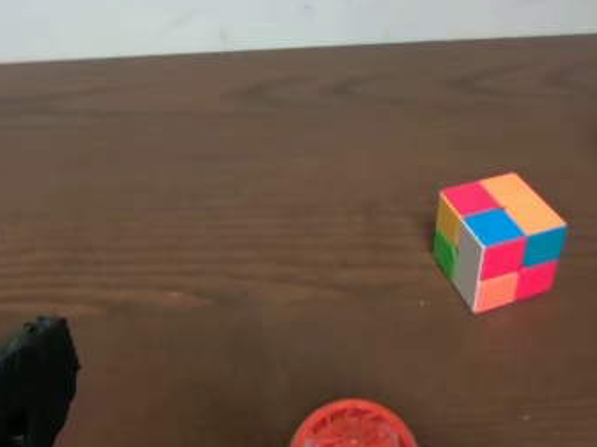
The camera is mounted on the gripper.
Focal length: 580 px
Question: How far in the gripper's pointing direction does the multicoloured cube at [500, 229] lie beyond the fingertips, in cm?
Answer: ~17.3 centimeters

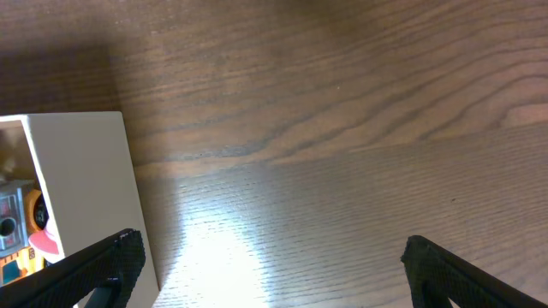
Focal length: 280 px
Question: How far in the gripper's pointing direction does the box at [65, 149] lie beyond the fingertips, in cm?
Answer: ~9.0 centimeters

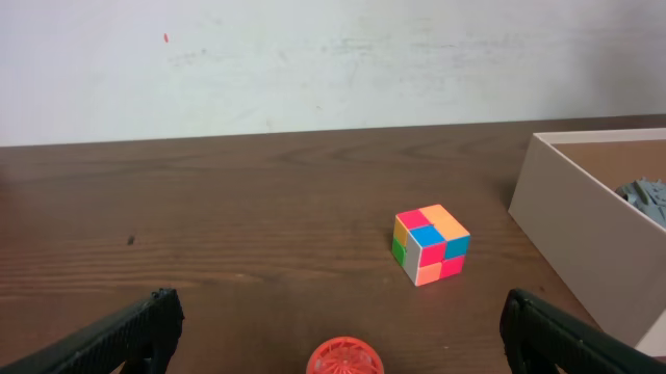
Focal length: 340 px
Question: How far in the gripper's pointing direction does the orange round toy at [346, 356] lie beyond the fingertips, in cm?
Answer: ~8.4 centimeters

